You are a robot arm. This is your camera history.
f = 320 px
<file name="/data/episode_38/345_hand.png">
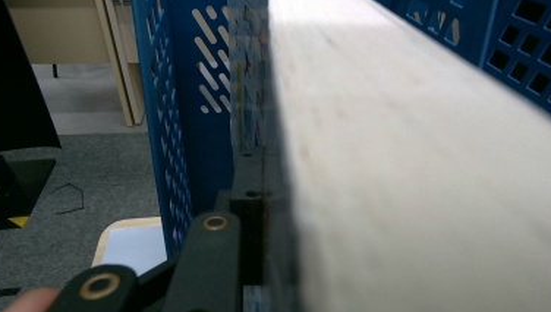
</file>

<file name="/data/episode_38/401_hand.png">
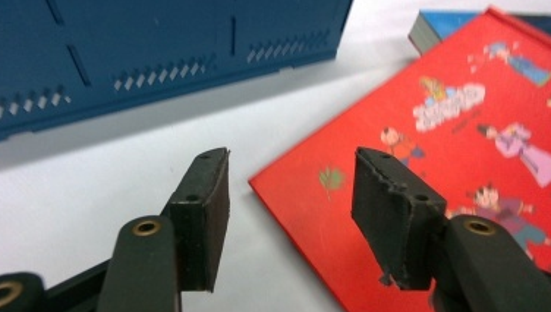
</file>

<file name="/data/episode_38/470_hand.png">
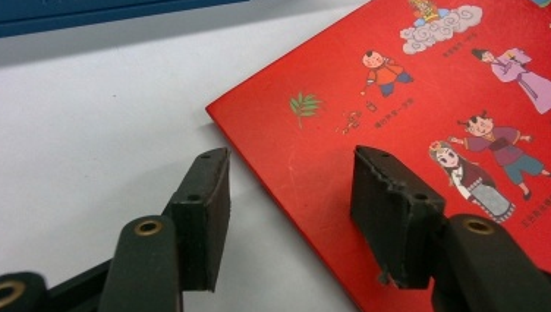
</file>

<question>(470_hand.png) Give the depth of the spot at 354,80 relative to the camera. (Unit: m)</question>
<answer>0.12 m</answer>
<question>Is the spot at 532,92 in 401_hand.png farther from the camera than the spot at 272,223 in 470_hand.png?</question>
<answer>yes</answer>
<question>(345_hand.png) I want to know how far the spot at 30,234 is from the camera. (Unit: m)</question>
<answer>1.05 m</answer>
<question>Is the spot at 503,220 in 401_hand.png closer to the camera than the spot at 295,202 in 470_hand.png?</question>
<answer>no</answer>
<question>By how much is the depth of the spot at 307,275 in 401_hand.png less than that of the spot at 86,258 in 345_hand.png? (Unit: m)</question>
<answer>0.86 m</answer>
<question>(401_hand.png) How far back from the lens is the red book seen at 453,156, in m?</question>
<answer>0.15 m</answer>
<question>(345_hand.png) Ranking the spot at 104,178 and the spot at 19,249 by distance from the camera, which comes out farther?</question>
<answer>the spot at 104,178</answer>
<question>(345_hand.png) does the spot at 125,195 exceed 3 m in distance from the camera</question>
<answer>no</answer>
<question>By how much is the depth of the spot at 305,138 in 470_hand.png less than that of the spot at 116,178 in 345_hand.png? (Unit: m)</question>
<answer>1.17 m</answer>
